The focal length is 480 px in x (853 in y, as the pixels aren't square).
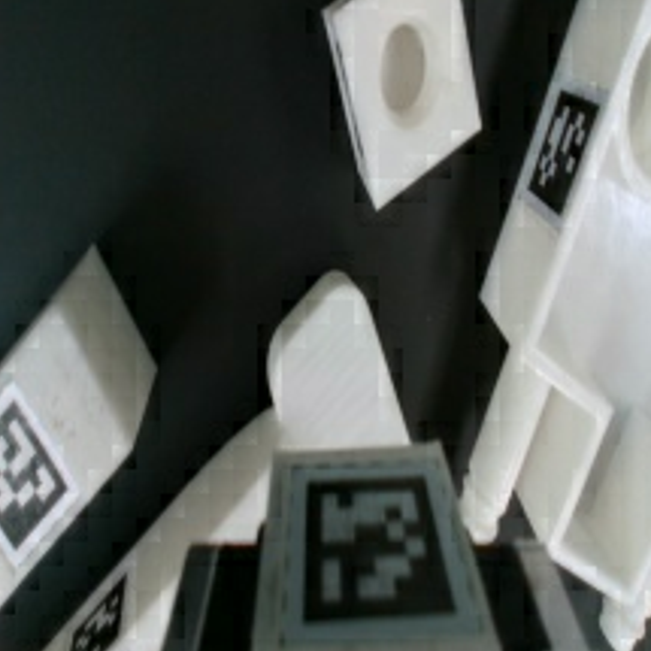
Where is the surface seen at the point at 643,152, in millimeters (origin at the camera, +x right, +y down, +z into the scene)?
(102, -31, 152)

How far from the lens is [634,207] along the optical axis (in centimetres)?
16.7

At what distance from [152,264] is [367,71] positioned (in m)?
0.08

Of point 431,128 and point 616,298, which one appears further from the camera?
point 616,298

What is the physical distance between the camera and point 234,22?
0.478 feet

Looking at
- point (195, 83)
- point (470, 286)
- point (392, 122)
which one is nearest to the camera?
point (392, 122)

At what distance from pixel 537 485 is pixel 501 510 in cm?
1.5

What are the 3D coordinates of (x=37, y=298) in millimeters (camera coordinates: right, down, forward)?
(-93, -5, 157)

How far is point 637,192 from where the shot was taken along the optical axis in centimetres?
13.8

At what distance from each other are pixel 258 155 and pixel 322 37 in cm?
2.9

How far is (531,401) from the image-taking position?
15.8 cm

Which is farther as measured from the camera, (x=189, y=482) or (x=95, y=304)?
(x=189, y=482)

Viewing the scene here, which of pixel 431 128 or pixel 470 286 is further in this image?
pixel 470 286

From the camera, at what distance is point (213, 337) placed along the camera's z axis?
0.17m

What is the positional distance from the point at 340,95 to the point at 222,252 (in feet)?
0.16

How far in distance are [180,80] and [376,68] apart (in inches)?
2.47

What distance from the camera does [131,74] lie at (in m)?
0.15

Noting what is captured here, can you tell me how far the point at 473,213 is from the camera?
0.16 meters

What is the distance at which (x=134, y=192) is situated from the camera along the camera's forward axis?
0.15m

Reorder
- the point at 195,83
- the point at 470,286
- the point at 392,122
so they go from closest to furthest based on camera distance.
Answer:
1. the point at 392,122
2. the point at 195,83
3. the point at 470,286

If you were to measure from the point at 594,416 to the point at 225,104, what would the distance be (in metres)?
0.13

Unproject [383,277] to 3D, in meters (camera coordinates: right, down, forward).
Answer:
(0.020, -0.010, 0.166)

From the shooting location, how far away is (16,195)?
5.92 inches
